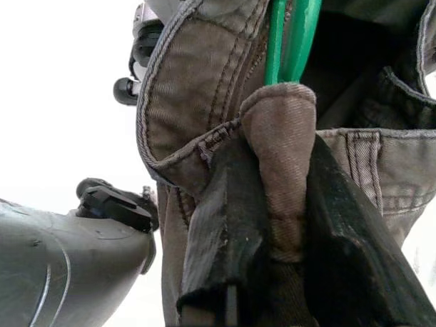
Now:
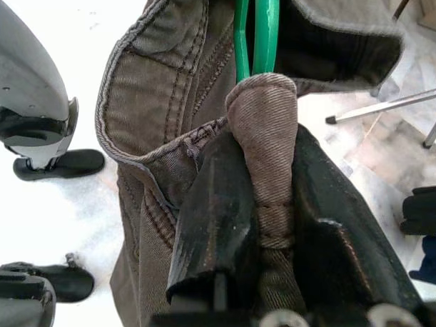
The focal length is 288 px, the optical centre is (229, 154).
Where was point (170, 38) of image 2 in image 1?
moved
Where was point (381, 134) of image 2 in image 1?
out of view
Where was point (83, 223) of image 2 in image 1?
hidden
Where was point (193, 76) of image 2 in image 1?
moved
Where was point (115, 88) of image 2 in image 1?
moved
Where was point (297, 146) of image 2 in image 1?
on the gripper
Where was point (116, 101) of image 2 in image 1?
moved
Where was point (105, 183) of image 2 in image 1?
hidden
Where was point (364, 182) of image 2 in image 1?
hidden
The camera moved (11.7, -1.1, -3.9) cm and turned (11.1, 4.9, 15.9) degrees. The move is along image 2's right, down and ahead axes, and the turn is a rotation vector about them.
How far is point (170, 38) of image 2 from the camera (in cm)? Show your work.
In image 1: it moved, so can't triangulate
Estimated depth ≈ 11.6 cm
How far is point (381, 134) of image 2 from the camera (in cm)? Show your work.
In image 1: out of view, so can't triangulate
Estimated depth ≈ 104.8 cm
